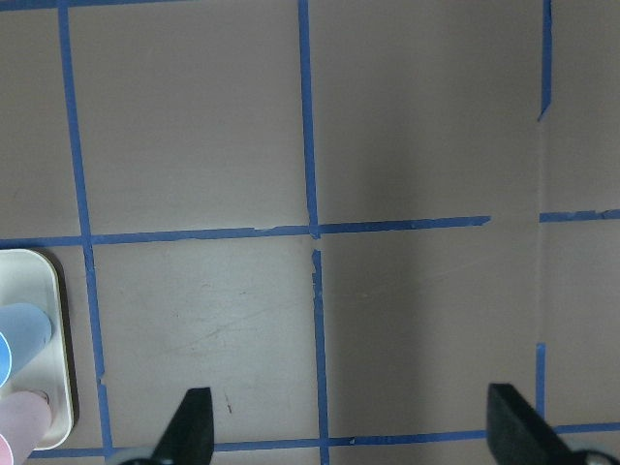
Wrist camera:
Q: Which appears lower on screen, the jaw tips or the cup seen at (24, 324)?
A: the jaw tips
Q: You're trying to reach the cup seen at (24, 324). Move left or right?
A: left
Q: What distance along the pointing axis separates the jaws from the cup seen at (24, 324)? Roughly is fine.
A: 27 centimeters
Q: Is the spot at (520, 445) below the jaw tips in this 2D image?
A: yes
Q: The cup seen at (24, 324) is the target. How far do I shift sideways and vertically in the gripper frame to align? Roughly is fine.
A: 29 centimeters to the left, then 6 centimeters down
